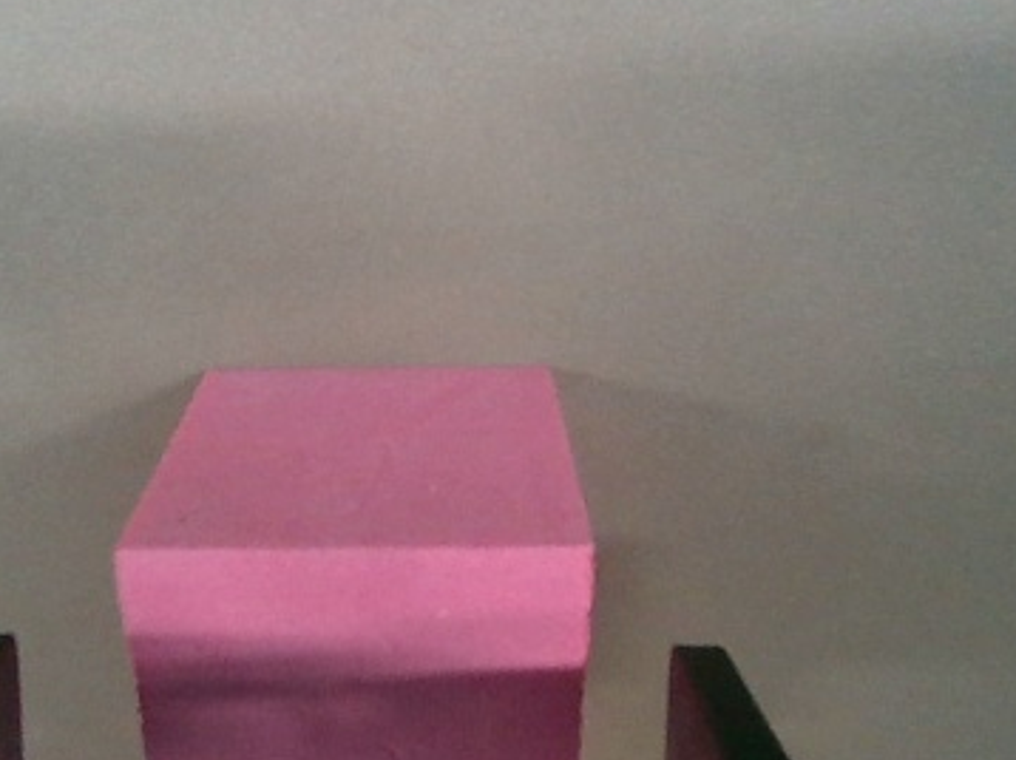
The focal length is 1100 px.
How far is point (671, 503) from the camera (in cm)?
19.4
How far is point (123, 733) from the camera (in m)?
0.213
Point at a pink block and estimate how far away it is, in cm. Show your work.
Location: (359, 554)
Edge pixels: (131, 647), (586, 647)
Size in the image = 586 - 131 = 455 px
Actual size ≈ 5.6 cm
Depth = focal length × actual size / size in the image = 1100 × 5.6 / 455 = 13.5 cm
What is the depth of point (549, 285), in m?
0.183
